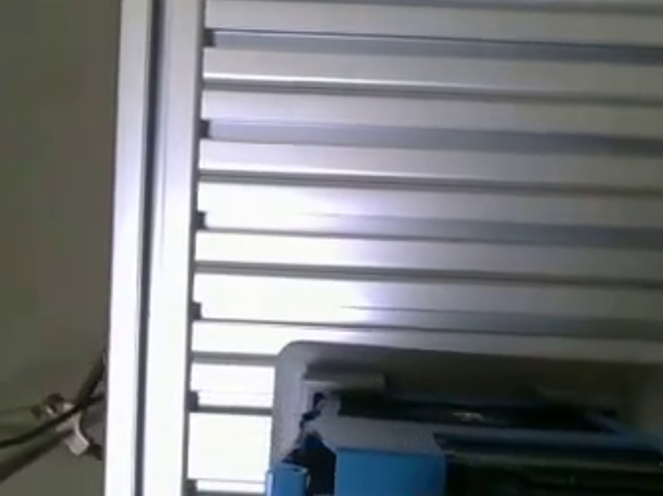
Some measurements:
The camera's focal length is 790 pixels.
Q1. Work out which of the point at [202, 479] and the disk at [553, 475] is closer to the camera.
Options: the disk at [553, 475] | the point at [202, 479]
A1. the disk at [553, 475]

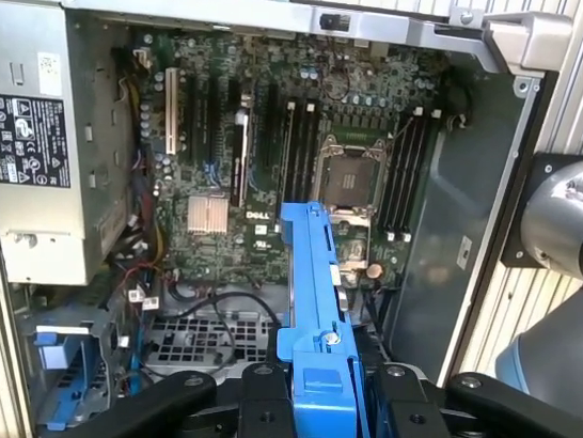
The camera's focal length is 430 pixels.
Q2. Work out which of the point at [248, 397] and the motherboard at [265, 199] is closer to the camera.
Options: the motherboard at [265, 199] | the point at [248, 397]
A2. the point at [248, 397]

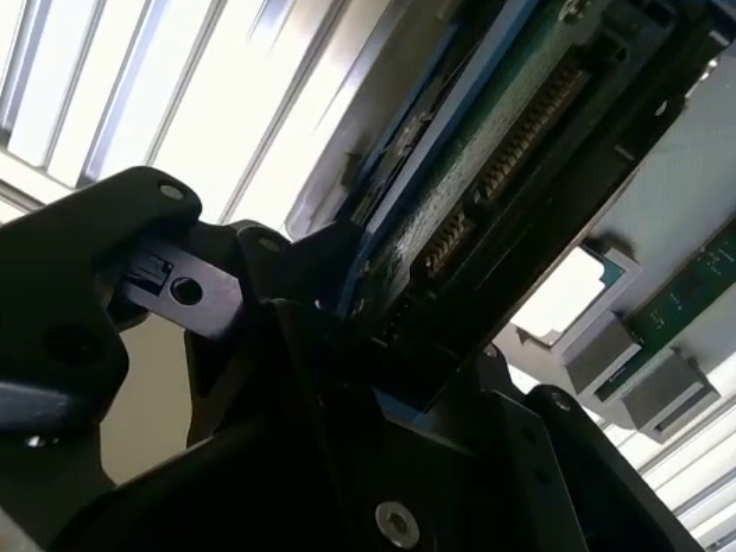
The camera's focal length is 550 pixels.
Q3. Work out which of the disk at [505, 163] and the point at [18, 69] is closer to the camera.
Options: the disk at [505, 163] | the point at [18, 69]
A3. the disk at [505, 163]

